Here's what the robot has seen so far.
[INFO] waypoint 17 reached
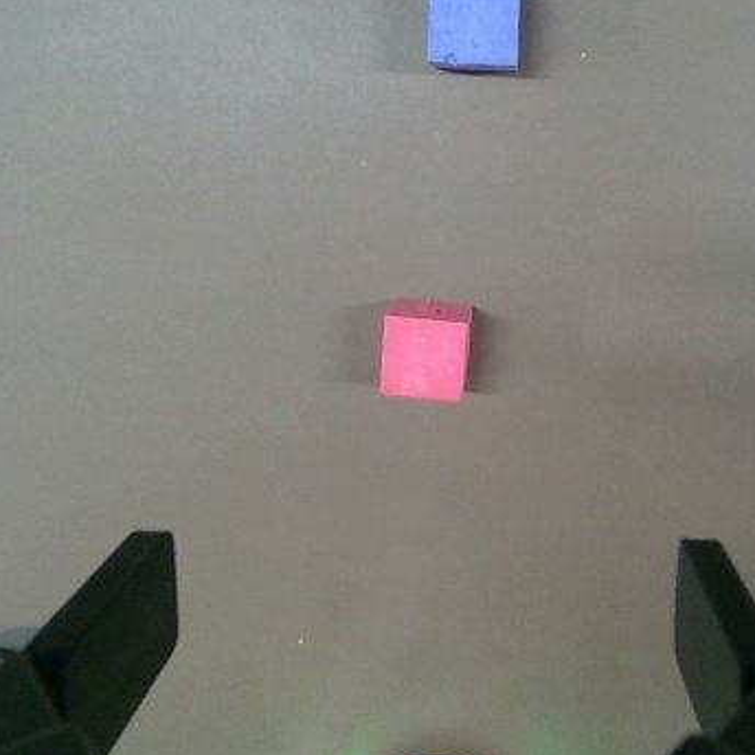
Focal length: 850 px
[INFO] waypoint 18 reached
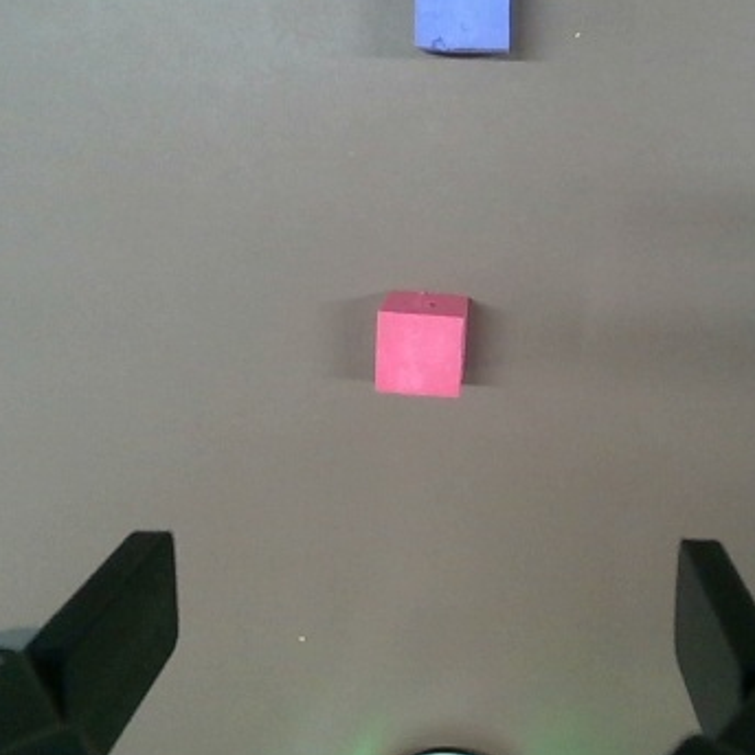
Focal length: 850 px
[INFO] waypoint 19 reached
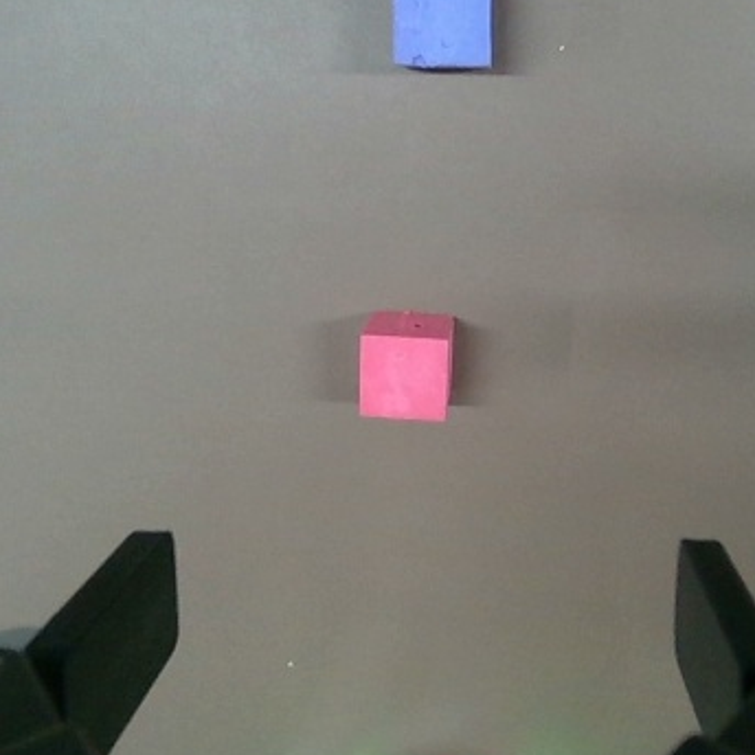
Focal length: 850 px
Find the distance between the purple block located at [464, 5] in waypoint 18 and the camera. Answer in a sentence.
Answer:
The purple block located at [464, 5] in waypoint 18 has a depth from the camera of 54.6 cm.
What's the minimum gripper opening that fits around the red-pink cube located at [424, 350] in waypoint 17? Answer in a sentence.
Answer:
The red-pink cube located at [424, 350] in waypoint 17 is approximately 6.3 cm in width.
